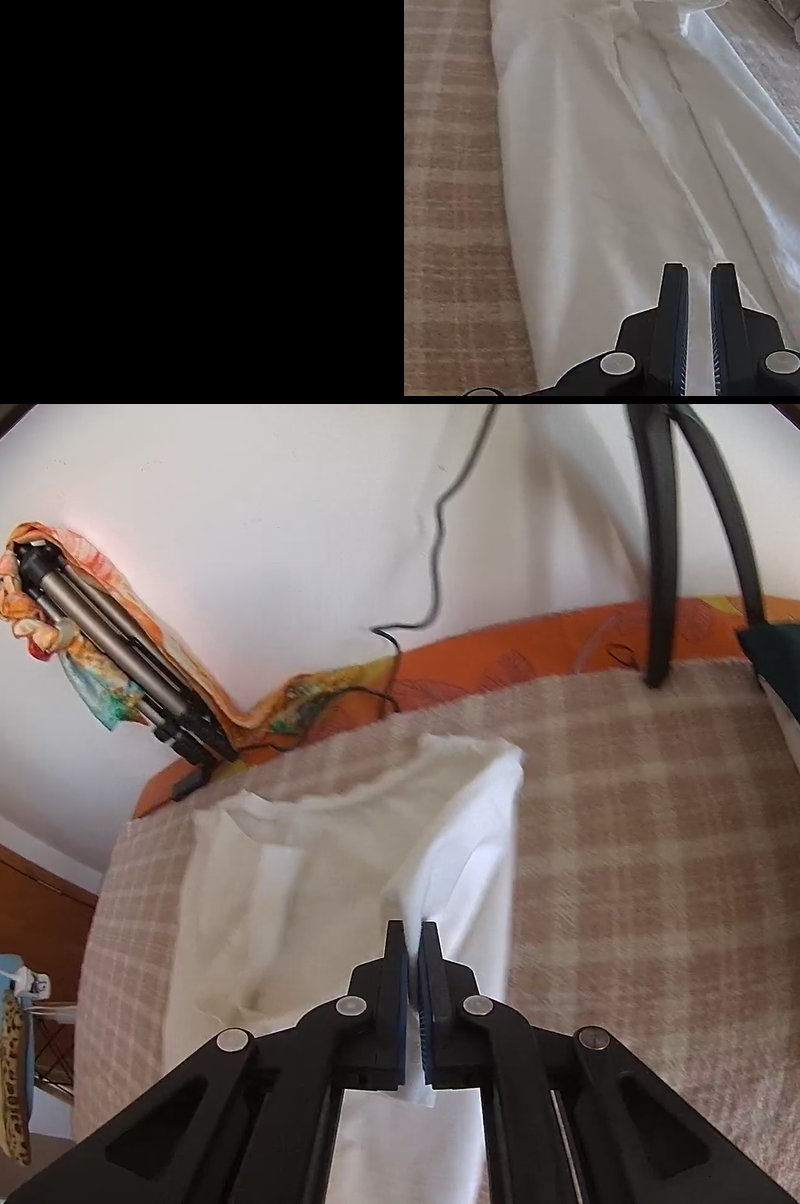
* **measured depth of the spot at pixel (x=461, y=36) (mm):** 325
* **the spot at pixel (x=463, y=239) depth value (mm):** 209
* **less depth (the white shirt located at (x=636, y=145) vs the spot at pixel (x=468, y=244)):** spot at pixel (x=468, y=244)
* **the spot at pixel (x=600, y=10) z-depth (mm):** 386
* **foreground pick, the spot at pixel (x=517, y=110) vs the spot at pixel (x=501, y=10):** spot at pixel (x=517, y=110)
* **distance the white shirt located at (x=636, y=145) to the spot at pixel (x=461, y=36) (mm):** 173
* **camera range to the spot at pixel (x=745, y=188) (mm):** 268
